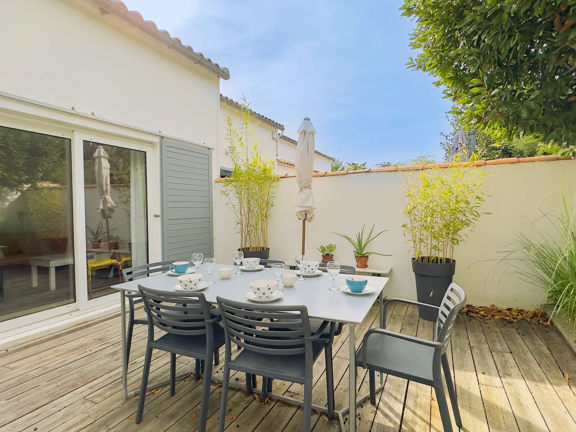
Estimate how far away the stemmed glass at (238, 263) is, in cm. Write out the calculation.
Edge pixels: (238, 250), (238, 273)
Physical size ≈ 19.8 cm
Apparent size = 273 − 250 = 23 px
Focal length ≈ 300 px
Distance = focal length × physical size ÷ apparent size = 300 × 19.8 ÷ 23 = 258.3 cm
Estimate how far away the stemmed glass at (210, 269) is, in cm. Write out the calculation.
Edge pixels: (209, 257), (211, 284)
Physical size ≈ 22.2 cm
Apparent size = √((211 − 209)² + (284 − 257)²) = 27 px
Distance = focal length × physical size ÷ apparent size = 300 × 22.2 ÷ 27 = 246.7 cm
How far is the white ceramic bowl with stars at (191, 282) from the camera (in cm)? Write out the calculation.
Edge pixels: (177, 279), (203, 275)
Physical size ≈ 16.2 cm
Apparent size = √((203 − 177)² + (279 − 275)²) = 26 px
Distance = focal length × physical size ÷ apparent size = 300 × 16.2 ÷ 26 = 186.9 cm
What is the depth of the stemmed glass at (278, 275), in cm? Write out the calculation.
Edge pixels: (277, 262), (281, 289)
Physical size ≈ 19.0 cm
Apparent size = √((281 − 277)² + (289 − 262)²) = 27 px
Distance = focal length × physical size ÷ apparent size = 300 × 19.0 ÷ 27 = 211.1 cm
